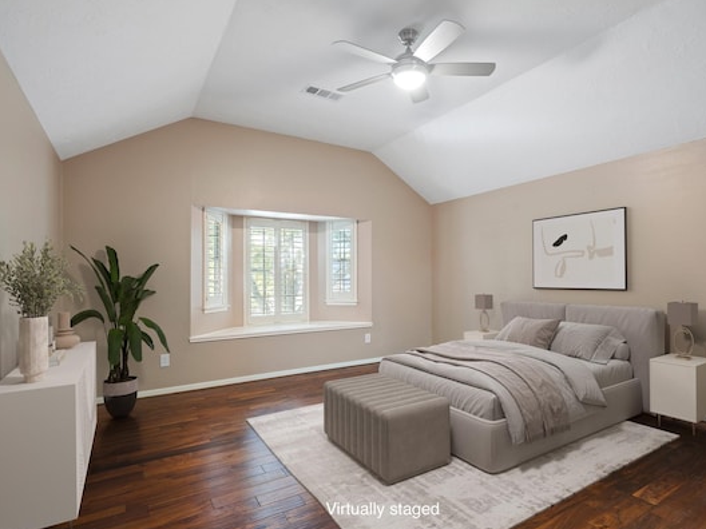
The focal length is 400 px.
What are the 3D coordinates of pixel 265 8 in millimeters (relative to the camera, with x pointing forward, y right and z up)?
(2723, -578, 1713)

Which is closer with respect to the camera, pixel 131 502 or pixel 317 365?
pixel 131 502

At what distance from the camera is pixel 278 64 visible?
3500mm

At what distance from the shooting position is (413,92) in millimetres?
3181

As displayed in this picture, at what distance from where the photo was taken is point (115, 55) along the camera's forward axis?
2686 millimetres

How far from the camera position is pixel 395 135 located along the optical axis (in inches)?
212

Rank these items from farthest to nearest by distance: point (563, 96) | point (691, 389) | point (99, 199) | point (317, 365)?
point (317, 365), point (99, 199), point (563, 96), point (691, 389)

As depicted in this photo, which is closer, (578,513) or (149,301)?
(578,513)

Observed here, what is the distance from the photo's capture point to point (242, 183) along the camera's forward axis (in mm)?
5153

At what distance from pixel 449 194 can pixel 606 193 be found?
2.34 m

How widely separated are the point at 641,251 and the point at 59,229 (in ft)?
18.8

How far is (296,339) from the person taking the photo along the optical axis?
5.48 meters

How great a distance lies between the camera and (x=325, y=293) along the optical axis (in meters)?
6.33

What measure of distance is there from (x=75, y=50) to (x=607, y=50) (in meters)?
3.72

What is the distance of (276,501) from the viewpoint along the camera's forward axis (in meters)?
2.47

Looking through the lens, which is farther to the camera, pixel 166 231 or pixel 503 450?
pixel 166 231

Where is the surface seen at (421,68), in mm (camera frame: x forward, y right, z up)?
(2843, 498, 1404)

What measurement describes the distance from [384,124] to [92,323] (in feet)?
12.7

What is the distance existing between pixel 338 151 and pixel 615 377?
14.3 feet

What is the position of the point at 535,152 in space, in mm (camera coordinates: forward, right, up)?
(4552, 2136, 1304)

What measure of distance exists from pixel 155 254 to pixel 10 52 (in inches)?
102

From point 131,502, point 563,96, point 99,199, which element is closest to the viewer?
point 131,502

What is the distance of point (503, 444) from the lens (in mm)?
2625
